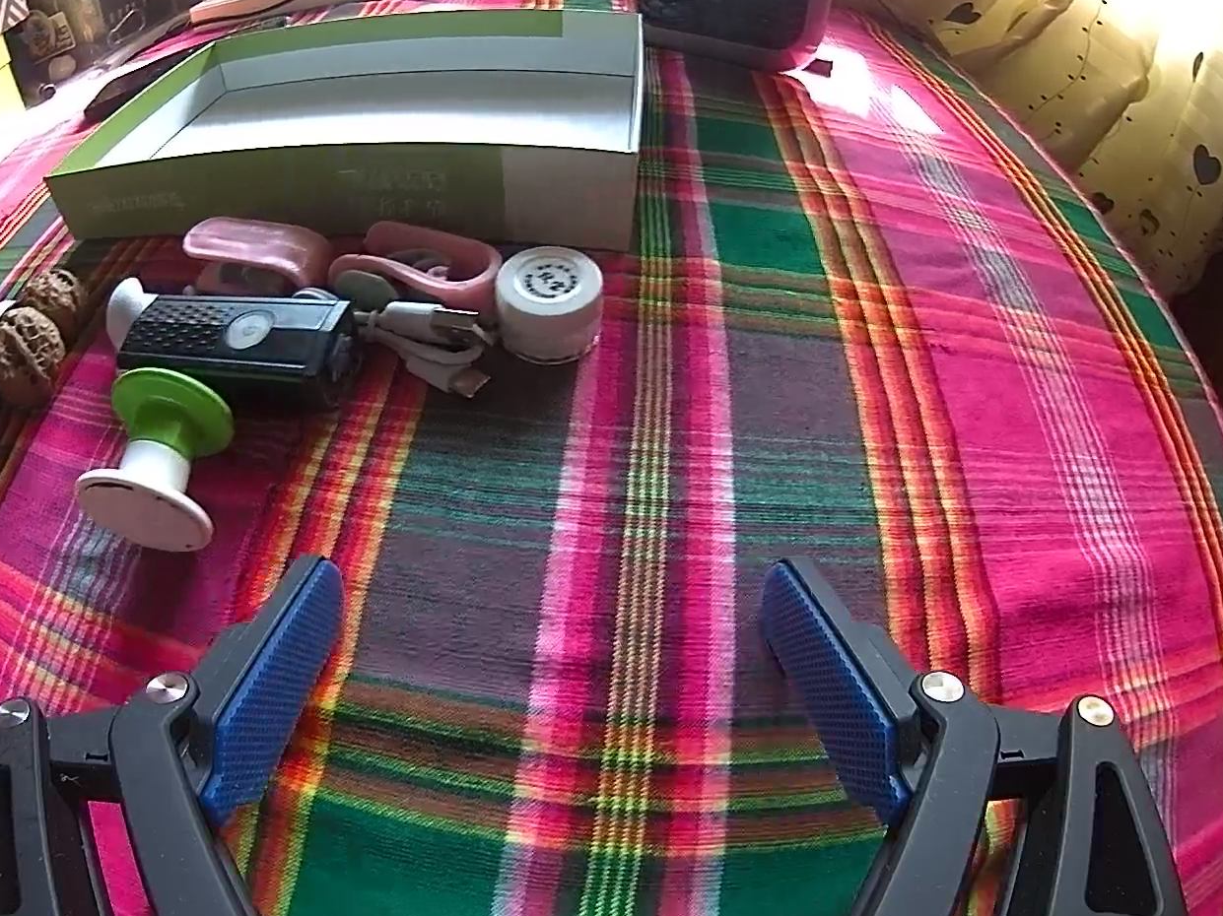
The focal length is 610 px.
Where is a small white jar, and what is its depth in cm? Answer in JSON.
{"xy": [550, 304], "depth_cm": 14.3}
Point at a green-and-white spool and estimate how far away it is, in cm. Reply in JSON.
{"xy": [164, 455], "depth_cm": 11.2}
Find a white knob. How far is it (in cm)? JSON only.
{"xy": [125, 313], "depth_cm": 14.4}
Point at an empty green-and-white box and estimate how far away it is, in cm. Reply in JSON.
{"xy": [395, 115], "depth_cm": 24.4}
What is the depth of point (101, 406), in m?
0.149
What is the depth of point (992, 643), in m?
0.102
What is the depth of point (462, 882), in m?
0.082
